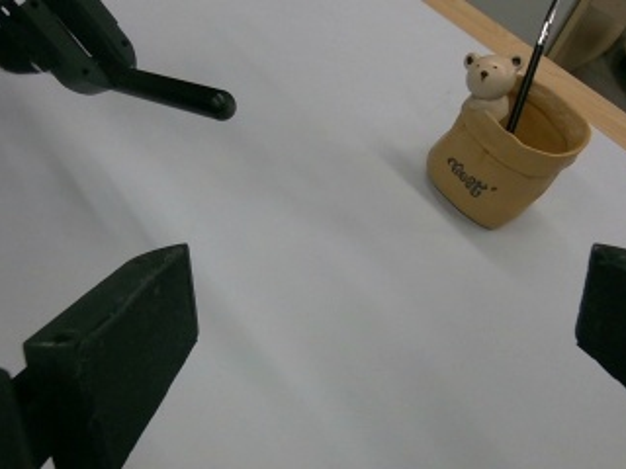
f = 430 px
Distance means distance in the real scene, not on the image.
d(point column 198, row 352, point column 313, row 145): 17.1 centimetres
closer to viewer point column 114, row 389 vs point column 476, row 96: point column 114, row 389
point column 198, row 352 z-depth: 22.6 centimetres
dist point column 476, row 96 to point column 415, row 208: 8.6 centimetres
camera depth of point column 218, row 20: 39.8 centimetres
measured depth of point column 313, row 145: 32.2 centimetres
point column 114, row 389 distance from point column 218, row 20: 40.3 centimetres
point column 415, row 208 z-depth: 29.8 centimetres
